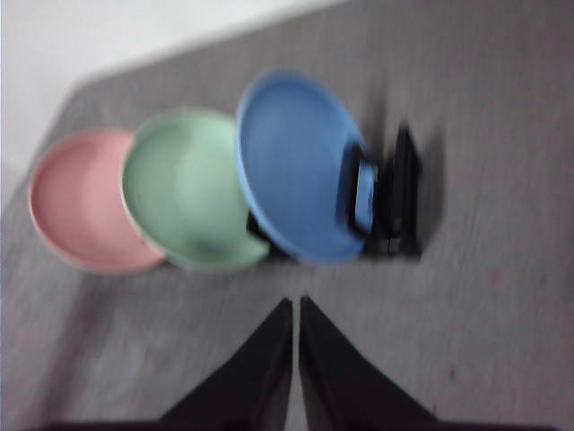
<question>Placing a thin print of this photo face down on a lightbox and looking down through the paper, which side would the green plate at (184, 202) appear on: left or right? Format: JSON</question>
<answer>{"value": "right"}</answer>
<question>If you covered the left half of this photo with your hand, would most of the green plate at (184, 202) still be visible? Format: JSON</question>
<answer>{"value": "no"}</answer>
